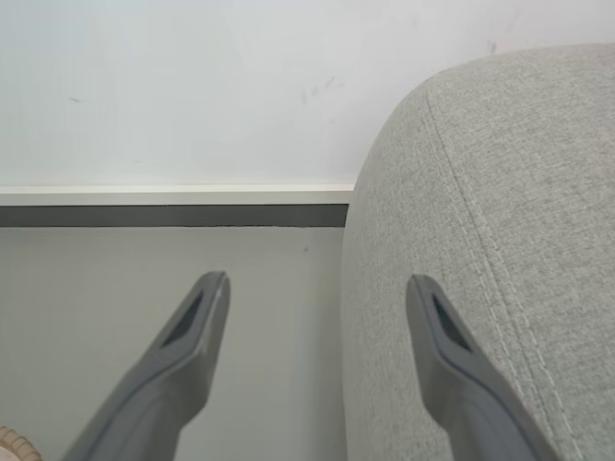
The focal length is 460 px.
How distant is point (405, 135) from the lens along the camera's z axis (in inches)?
10.11

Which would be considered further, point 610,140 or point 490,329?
point 610,140

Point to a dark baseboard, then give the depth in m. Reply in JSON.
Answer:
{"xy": [37, 214], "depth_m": 0.660}

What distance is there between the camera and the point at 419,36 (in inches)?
19.48

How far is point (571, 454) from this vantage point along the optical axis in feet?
0.34

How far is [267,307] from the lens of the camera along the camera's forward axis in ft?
1.83

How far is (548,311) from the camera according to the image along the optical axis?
132 millimetres

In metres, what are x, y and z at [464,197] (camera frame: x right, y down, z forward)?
(0.065, -0.014, 0.186)

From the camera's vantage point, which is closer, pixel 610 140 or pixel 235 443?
pixel 610 140

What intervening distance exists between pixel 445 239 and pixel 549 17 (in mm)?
424

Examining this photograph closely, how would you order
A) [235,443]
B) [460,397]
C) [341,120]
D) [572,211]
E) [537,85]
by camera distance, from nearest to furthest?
[460,397] < [572,211] < [537,85] < [235,443] < [341,120]

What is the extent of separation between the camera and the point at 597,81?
21.0 cm

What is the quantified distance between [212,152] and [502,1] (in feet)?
1.23

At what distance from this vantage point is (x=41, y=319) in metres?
0.55

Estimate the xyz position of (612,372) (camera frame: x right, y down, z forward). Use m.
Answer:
(0.080, 0.037, 0.112)

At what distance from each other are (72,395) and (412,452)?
44.3cm

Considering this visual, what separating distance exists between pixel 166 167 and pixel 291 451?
0.39 m

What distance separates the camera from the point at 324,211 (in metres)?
0.65
